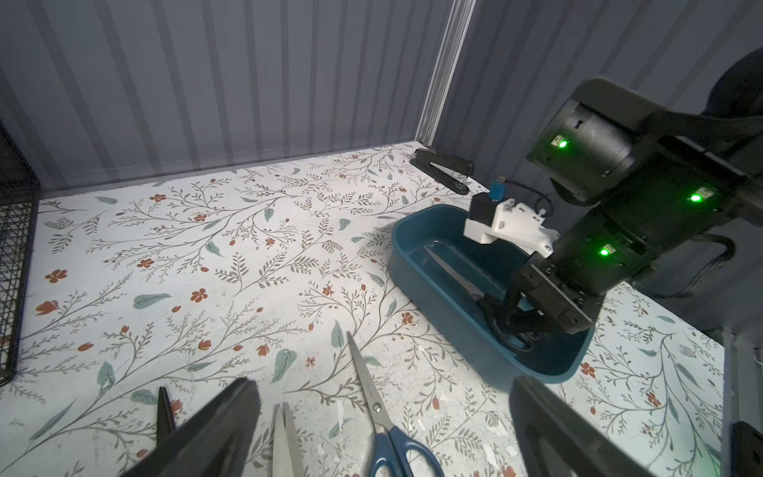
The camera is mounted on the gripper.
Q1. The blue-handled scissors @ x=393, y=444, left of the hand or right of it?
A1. right

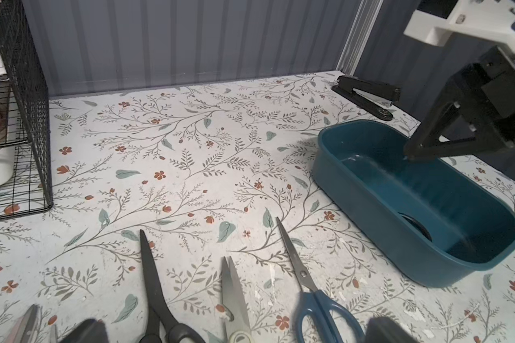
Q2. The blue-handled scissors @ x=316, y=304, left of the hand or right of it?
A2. right

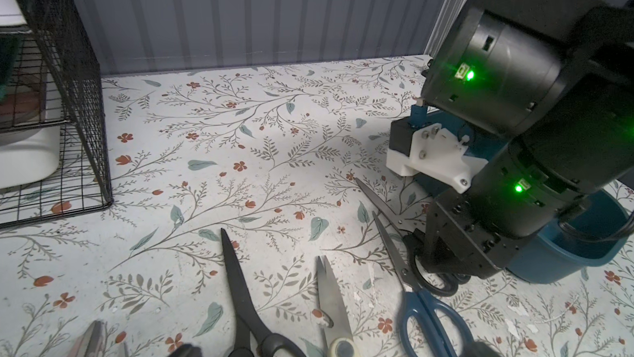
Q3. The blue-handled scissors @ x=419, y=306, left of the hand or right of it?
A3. right

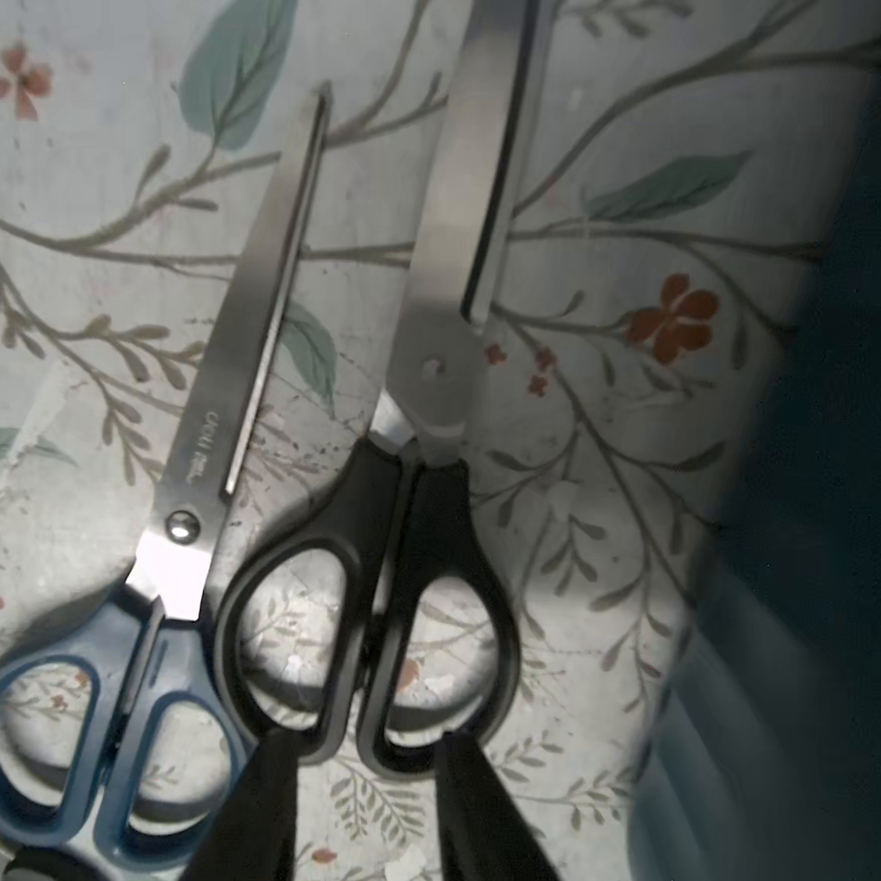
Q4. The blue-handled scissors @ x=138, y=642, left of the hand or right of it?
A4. left

